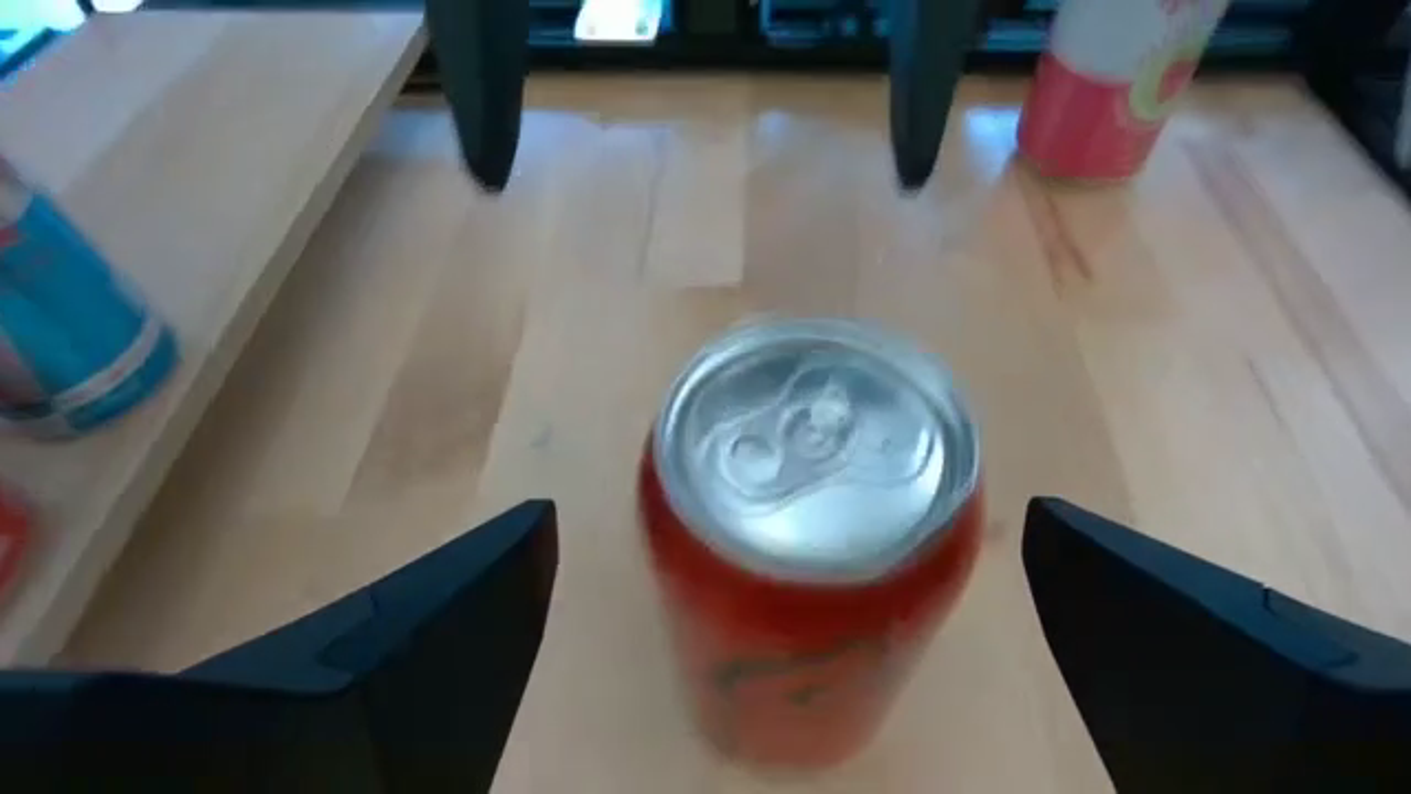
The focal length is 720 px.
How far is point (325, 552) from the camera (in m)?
0.244
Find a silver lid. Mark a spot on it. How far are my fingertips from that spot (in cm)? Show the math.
Where the fingertips would meet: at (778, 530), depth ≈ 11.0 cm
Silver lid: at (816, 444), depth ≈ 12.5 cm
Forward = object depth - fingertip depth = 12.5 - 11.0 = 1.5 cm
Right of the fingertips ≈ 0.8 cm
Down from the fingertips ≈ -1.2 cm
Total distance = √(forward² + right² + down²) = √(1.5² + 0.8² + (-1.2)²) = 2.1 cm
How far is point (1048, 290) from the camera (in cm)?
31.7
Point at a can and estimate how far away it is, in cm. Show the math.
Position in the image: (1118, 62)
Edge pixels: (1048, 44), (1174, 107)
Size in the image = √((1174 - 1048)² + (107 - 44)²) = 141 px
True size ≈ 6.5 cm
Distance from the camera = focal length × true size / size in the image = 720 × 6.5 / 141 = 33.2 cm
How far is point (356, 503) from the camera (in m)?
0.255
